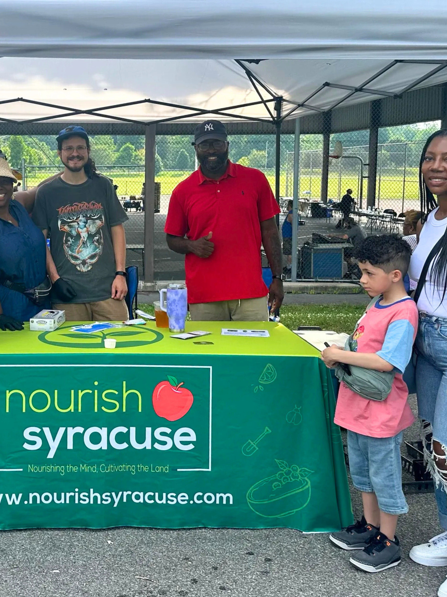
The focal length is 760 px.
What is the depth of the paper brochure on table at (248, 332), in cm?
404.3
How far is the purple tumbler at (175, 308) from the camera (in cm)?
398.8
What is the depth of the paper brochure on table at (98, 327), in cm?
407.4
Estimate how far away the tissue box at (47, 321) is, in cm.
399.4
